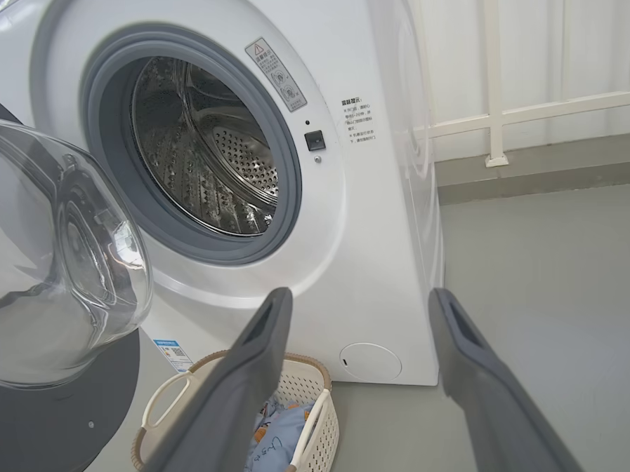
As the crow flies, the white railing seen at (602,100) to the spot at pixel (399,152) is 95 cm.
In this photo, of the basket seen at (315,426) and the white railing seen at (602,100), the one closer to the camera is the basket.
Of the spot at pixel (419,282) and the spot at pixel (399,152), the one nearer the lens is the spot at pixel (399,152).
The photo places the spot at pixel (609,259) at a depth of 69 cm.
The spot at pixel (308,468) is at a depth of 42 cm.
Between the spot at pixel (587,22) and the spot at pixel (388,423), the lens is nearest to the spot at pixel (388,423).
